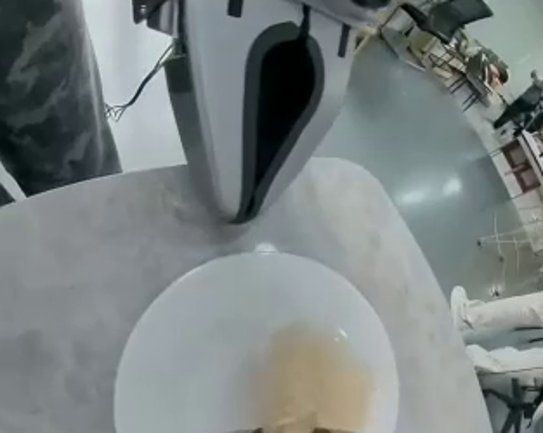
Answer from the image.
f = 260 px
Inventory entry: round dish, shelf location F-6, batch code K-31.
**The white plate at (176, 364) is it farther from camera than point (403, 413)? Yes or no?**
no

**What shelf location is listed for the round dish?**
The listed shelf location is F-6.

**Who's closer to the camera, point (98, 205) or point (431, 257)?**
The nearer one is point (98, 205).

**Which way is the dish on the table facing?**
Face up

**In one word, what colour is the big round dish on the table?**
White

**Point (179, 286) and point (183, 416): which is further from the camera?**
My answer is point (179, 286).

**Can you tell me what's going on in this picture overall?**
A white plate with a blurry tan patch on it sits on a grey table, with the tips of a gripper just visible at the bottom edge. A pale grey piece of equipment with a dark opening stands beyond the plate. In the background there is a shiny floor, some chairs and clutter, and parts of people's legs.

